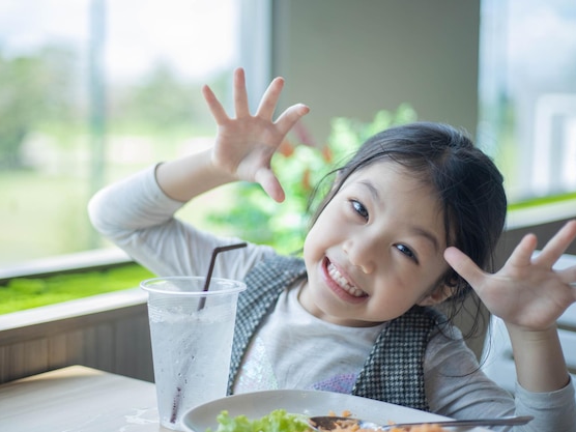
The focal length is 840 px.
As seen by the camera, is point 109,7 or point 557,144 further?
point 557,144

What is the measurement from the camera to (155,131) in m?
3.49

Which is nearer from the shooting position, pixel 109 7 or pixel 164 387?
pixel 164 387

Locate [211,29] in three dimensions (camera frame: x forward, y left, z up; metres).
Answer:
(3.47, 0.31, 0.77)

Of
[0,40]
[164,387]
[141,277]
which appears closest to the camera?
[164,387]

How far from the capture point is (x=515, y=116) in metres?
5.91

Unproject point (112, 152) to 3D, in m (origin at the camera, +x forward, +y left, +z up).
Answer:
(3.26, 0.68, 0.24)

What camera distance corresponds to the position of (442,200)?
1287 millimetres

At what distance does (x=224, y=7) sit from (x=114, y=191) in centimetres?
206

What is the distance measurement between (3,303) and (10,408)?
541mm

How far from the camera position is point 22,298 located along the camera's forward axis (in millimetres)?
1820

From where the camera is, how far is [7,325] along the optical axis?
139cm

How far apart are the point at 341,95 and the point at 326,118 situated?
0.49 feet

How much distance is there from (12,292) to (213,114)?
789 millimetres

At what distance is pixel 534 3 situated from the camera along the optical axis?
5.90 m

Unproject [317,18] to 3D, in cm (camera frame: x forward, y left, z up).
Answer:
(355, -12, 83)

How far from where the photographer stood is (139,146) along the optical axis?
3371 mm

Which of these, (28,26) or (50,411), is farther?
(28,26)

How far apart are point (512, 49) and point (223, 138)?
4679 millimetres

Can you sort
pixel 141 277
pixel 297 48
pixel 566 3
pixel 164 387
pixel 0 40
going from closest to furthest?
1. pixel 164 387
2. pixel 141 277
3. pixel 0 40
4. pixel 297 48
5. pixel 566 3

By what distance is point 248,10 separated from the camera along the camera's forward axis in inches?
138

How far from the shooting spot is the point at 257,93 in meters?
3.50

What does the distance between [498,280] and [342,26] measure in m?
2.75
